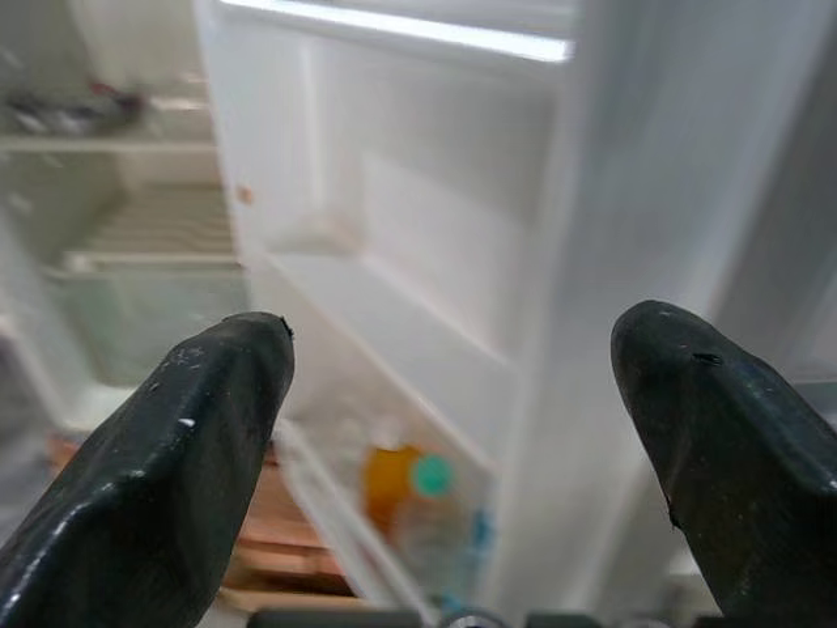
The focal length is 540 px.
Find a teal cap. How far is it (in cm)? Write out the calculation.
Position in the image: (432, 471)
Opposite edges: (432, 455), (432, 496)
Apparent size = 496 − 455 = 41 px
True size ≈ 3.4 cm
Distance = focal length × true size ÷ apparent size = 540 × 3.4 ÷ 41 = 44.8 cm
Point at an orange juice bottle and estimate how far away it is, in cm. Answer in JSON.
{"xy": [390, 458], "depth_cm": 50.5}
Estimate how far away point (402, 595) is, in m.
0.465
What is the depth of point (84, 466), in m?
0.057
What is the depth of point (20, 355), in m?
0.701
